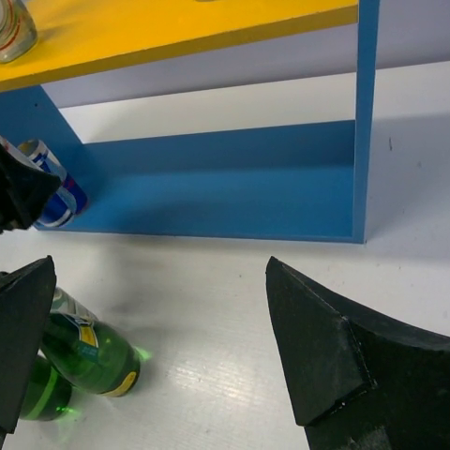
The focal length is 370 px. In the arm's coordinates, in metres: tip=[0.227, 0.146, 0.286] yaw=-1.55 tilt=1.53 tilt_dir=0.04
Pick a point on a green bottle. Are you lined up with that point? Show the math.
Green bottle: at (83, 347)
Where the gripper would land if it went straight down: (275, 406)
Error right in the image ≈ -0.151 m
Error up in the image ≈ 0.039 m
Image right, in the arm's axes = (cos(yaw), sin(yaw)) = (cos(-1.55), sin(-1.55)) = (0.021, -1.000)
Image up, in the arm's axes = (-sin(yaw), cos(yaw)) = (1.000, 0.021)
Move = error right · image right + error up · image up = -0.151 · (0.021, -1.000) + 0.039 · (1.000, 0.021) = (0.036, 0.152) m
Target = tip + move = (0.227, 0.146) + (0.036, 0.152) = (0.263, 0.298) m
Length of the move = √(0.036² + 0.152²) = 0.156 m
Lined up (within 0.02 m)? 0.156 ≥ 0.02, so no
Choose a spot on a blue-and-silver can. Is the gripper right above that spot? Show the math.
Blue-and-silver can: at (67, 203)
Where the gripper would land if it went straight down: (275, 406)
Error right in the image ≈ -0.245 m
Error up in the image ≈ 0.274 m
Image right, in the arm's axes = (cos(yaw), sin(yaw)) = (cos(-1.55), sin(-1.55)) = (0.021, -1.000)
Image up, in the arm's axes = (-sin(yaw), cos(yaw)) = (1.000, 0.021)
Move = error right · image right + error up · image up = -0.245 · (0.021, -1.000) + 0.274 · (1.000, 0.021) = (0.269, 0.251) m
Target = tip + move = (0.227, 0.146) + (0.269, 0.251) = (0.496, 0.397) m
Length of the move = √(0.269² + 0.251²) = 0.368 m
Lined up (within 0.02 m)? 0.368 ≥ 0.02, so no
